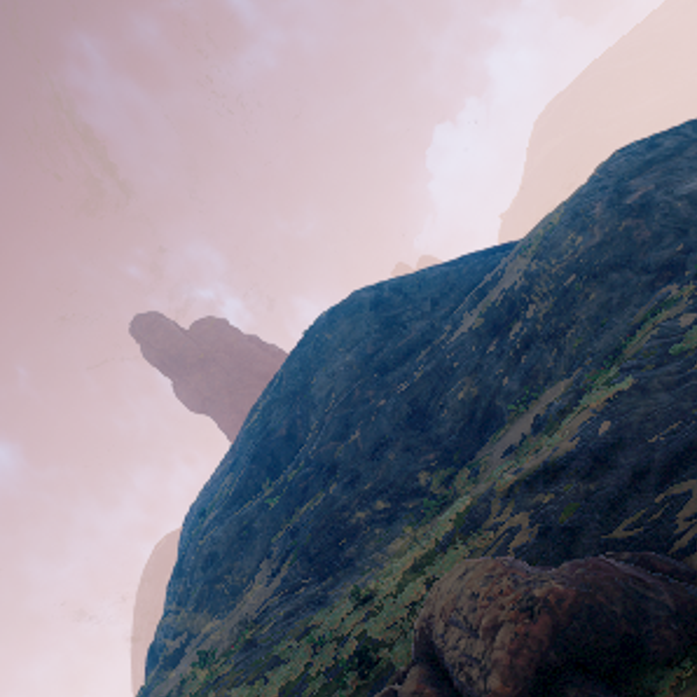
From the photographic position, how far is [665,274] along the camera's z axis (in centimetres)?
2596

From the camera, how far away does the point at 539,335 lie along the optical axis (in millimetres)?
28977

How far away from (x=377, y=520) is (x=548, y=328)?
9428 mm

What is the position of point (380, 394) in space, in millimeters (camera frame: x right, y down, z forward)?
(1443, 2484, 37869)

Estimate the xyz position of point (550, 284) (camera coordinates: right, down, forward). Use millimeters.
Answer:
(7755, -2266, 31150)

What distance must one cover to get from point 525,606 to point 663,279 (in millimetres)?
18122

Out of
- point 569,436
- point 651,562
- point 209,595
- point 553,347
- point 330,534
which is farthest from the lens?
point 209,595

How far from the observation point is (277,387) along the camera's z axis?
182 feet

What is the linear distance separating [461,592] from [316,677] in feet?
23.1

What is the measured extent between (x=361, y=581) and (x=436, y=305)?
2388 centimetres

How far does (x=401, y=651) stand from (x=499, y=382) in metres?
16.0

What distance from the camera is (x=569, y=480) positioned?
16213 mm

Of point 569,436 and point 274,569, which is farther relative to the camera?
point 274,569

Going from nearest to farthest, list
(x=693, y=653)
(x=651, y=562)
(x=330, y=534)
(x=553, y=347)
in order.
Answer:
(x=693, y=653)
(x=651, y=562)
(x=553, y=347)
(x=330, y=534)

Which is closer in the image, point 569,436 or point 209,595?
point 569,436

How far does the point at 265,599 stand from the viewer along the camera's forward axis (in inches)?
1094

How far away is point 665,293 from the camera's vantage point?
24750mm

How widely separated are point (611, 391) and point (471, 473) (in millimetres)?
7809

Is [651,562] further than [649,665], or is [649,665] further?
[651,562]

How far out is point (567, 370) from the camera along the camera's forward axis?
84.9ft

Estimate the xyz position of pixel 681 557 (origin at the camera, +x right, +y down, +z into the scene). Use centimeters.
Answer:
(507, 329, 1183)

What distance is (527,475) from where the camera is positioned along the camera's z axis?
17740 mm

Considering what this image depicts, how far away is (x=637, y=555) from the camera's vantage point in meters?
11.5
